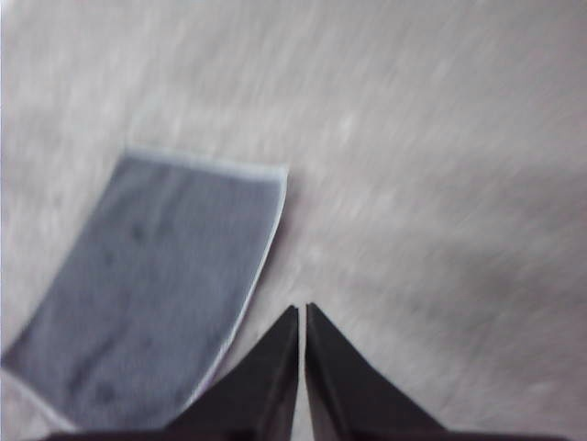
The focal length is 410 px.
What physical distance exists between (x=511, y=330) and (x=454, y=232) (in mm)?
68

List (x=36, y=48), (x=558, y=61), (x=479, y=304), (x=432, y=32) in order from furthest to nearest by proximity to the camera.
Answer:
1. (x=36, y=48)
2. (x=432, y=32)
3. (x=558, y=61)
4. (x=479, y=304)

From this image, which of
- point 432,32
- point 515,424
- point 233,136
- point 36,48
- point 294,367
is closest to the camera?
point 294,367

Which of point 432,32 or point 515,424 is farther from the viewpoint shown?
point 432,32

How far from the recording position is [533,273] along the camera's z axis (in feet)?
0.809

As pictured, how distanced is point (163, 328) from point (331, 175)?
18.0 cm

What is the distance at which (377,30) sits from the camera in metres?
0.377

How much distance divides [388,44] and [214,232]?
22.3 cm

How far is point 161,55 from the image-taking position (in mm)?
497

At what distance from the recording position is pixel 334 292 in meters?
0.289

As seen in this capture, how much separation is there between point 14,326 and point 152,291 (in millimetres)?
164

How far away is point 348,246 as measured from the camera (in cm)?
29.9

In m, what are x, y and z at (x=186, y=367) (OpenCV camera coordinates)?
(-0.085, 0.110, 0.308)

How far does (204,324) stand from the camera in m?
0.317

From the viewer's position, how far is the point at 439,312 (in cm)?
25.7

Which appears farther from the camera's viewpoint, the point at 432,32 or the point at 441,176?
the point at 432,32

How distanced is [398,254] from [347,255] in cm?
3.6

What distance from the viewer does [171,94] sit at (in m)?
0.458

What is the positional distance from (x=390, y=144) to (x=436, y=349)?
154 mm

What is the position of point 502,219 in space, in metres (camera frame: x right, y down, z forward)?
(0.128, 0.000, 0.266)

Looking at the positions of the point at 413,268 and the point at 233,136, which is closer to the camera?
the point at 413,268

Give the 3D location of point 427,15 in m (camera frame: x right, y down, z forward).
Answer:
(0.110, -0.177, 0.362)

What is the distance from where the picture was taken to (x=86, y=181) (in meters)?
0.450
